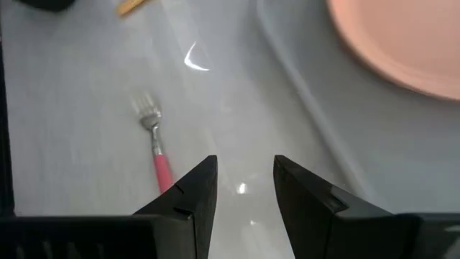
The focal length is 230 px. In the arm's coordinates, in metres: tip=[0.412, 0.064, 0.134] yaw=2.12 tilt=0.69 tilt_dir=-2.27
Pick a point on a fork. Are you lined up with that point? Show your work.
Fork: pixel (155, 140)
Going straight down, the gripper lands at: (273, 183)
Offset right in the image ≈ -0.134 m
Offset up in the image ≈ 0.051 m
Image right, in the arm's axes = (cos(yaw), sin(yaw)) = (cos(2.12), sin(2.12)) = (-0.522, 0.853)
Image up, in the arm's axes = (-sin(yaw), cos(yaw)) = (-0.853, -0.522)
Move = offset right × image right + offset up × image up = -0.134 × (-0.522, 0.853) + 0.051 × (-0.853, -0.522) = (0.026, -0.141) m
Target = tip + move = (0.412, 0.064) + (0.026, -0.141) = (0.438, -0.077) m
Length of the move = √(0.026² + (-0.141)²) = 0.143 m
Lined up (within 0.02 m)? 0.143 ≥ 0.02, so no
